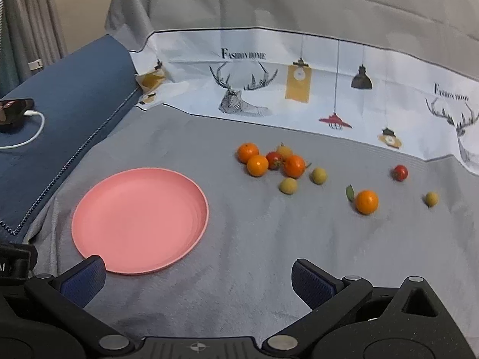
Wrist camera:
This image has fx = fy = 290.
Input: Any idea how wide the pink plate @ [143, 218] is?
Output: 20.1 cm
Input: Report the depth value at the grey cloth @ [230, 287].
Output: 34.1 cm
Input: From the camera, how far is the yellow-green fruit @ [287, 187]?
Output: 45.1 cm
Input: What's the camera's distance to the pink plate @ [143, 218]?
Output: 42.3 cm
